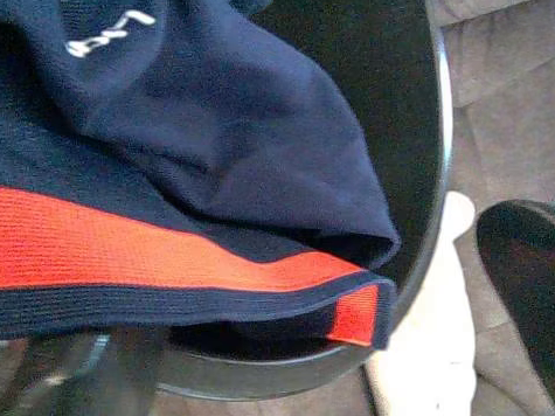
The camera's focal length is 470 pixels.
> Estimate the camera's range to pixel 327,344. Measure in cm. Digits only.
15.0
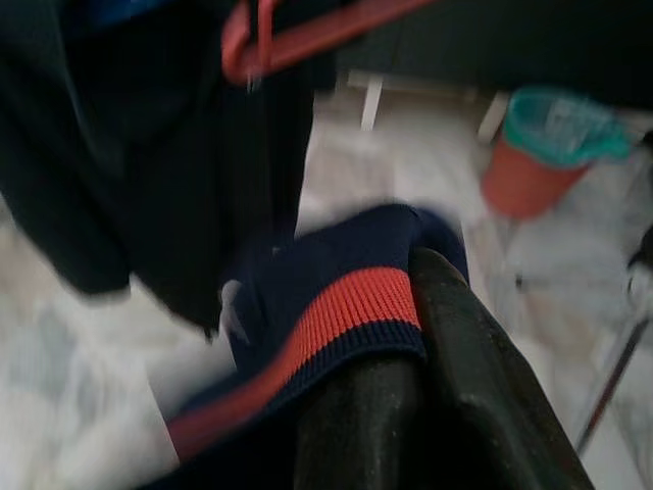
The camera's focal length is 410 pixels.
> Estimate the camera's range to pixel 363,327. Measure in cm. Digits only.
6.1
